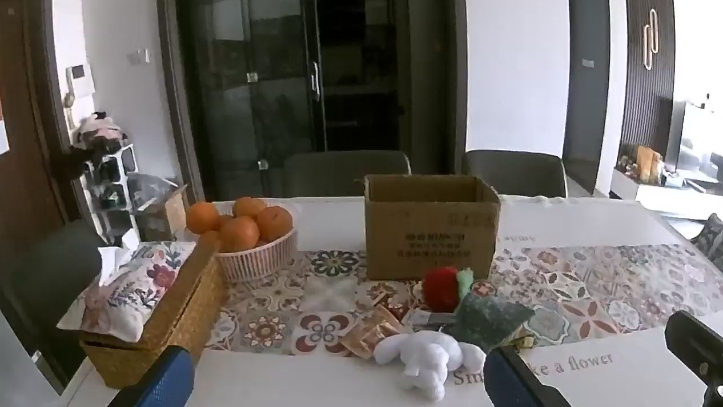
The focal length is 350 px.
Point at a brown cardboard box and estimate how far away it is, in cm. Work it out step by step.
Position in the image: (423, 222)
Edge pixels: (365, 227), (497, 227)
Size in pixels = 497 - 365 = 132 px
Physical size ~ 22.8 cm
Distance from the camera = focal length * physical size / size in pixels = 350 * 22.8 / 132 = 60.5 cm
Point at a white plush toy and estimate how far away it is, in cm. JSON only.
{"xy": [429, 354], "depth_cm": 40.1}
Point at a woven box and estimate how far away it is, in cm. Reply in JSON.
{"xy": [185, 315], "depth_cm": 46.0}
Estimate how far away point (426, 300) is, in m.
0.548
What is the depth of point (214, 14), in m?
1.489
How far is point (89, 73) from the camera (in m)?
1.534
